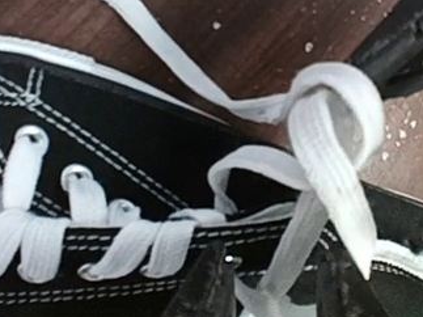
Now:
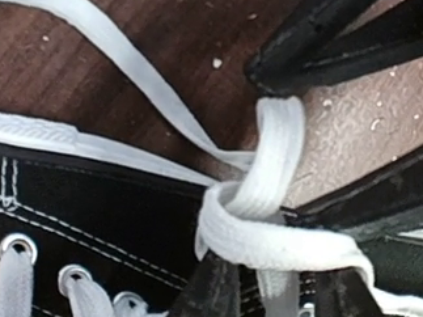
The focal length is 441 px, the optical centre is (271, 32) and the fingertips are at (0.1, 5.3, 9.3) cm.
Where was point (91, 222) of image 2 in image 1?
[100, 129]
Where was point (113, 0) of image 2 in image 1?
out of view
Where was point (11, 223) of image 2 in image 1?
[29, 116]
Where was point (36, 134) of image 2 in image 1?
[60, 55]
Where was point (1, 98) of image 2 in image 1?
[33, 36]
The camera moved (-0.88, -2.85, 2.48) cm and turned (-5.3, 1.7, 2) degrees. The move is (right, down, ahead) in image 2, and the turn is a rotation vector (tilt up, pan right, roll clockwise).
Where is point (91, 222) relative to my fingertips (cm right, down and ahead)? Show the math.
Match in image 1: (100, 129)
Lens distortion: too large to triangulate
Estimated depth ≈ 9.6 cm
Right of the camera ≈ -4.5 cm
Down from the camera ≈ 4.7 cm
From the fingertips = (right, down, depth) − fingertips = (-4.5, 4.7, 9.6) − (0.1, 5.3, 9.3) = (-4.6, -0.6, 0.3) cm
Would closing now pinch that exact spot? maybe
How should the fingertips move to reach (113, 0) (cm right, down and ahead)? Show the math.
Match in image 1: out of view, so can't triangulate
Estimated depth ≈ 13.8 cm
Right of the camera ≈ -5.2 cm
Down from the camera ≈ -1.1 cm
From the fingertips = (right, down, depth) − fingertips = (-5.2, -1.1, 13.8) − (0.1, 5.3, 9.3) = (-5.3, -6.4, 4.5) cm
Would closing now pinch that exact spot? no
